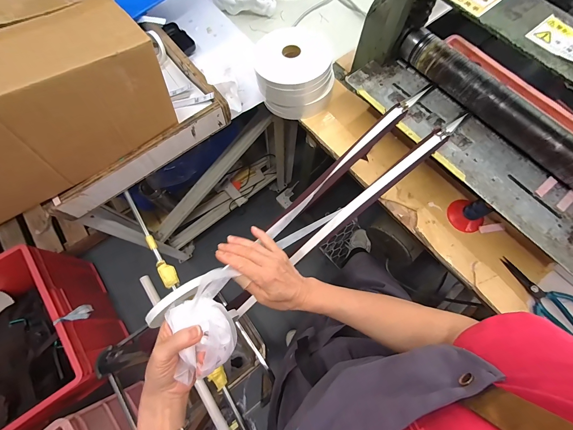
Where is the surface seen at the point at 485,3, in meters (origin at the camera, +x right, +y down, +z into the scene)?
(0.294, -0.314, 0.390)

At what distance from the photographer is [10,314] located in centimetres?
104.3

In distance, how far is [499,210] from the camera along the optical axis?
1.474 ft

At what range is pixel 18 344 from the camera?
3.381 feet

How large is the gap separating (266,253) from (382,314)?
0.566 ft

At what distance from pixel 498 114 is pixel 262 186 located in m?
0.88

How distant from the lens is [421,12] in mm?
476

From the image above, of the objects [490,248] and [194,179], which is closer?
[490,248]

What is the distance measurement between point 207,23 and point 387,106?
1.825 feet

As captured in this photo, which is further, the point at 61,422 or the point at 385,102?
the point at 61,422

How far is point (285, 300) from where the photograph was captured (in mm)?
351

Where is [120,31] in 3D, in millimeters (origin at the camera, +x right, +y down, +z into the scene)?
(-249, -275, 395)

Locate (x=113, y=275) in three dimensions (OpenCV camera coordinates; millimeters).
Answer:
(-841, 295, 1281)

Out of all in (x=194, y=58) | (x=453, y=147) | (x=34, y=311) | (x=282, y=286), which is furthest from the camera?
(x=34, y=311)

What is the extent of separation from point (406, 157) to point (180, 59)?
0.53 meters

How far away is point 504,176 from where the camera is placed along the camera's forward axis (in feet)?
1.53

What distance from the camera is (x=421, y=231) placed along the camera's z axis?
52.4 centimetres

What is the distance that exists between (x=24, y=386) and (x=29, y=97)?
1.26 m

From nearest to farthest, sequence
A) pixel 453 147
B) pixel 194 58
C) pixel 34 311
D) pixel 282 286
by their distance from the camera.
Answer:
pixel 282 286
pixel 453 147
pixel 194 58
pixel 34 311

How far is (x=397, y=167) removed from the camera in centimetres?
48.6

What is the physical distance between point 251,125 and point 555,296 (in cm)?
80.9

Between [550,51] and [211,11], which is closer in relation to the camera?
[550,51]

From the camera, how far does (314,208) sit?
4.285 feet
